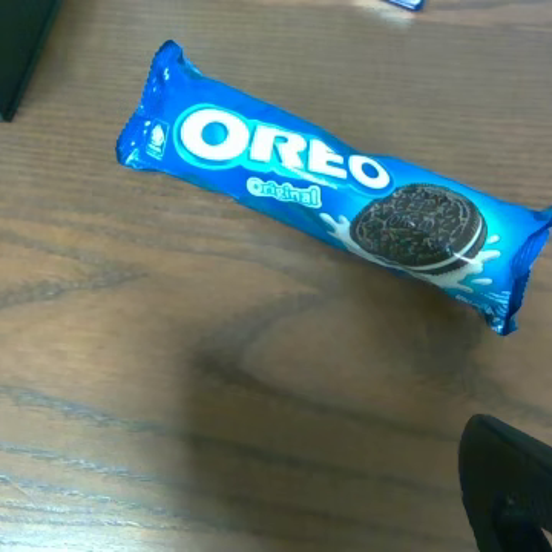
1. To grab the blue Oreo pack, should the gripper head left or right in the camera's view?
right
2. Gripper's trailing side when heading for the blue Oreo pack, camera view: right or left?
left
